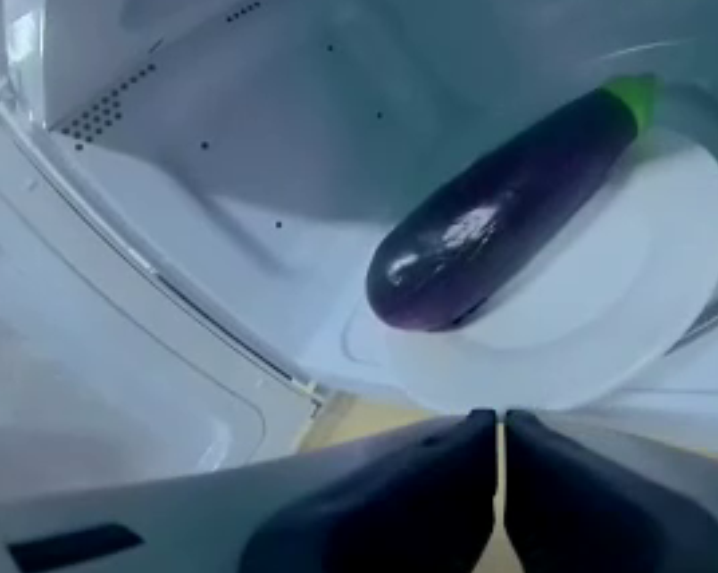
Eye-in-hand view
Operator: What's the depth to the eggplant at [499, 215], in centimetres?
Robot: 14.1 cm.
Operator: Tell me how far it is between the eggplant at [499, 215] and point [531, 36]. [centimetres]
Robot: 19.8 cm.
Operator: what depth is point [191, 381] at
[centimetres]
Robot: 23.5 cm.
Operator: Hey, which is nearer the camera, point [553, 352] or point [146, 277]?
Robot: Point [553, 352].
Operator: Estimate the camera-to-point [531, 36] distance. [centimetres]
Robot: 23.9 cm.
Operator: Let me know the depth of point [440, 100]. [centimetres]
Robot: 32.6 cm.
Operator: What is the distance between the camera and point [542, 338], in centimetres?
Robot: 14.7 cm.
